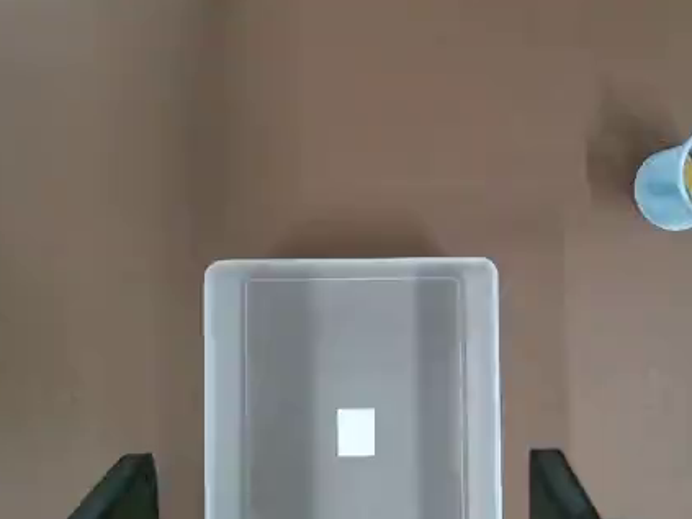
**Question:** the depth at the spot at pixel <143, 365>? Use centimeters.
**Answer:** about 61.9 cm

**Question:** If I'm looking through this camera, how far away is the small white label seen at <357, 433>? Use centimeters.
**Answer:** about 61.1 cm

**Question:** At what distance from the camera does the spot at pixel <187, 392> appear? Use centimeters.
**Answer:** about 61.7 cm

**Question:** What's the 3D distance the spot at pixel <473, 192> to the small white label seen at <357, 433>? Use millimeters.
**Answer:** about 258 mm

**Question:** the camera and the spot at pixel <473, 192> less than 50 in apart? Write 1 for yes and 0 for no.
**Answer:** 1

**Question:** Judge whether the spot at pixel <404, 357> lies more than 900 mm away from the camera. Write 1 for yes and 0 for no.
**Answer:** 0

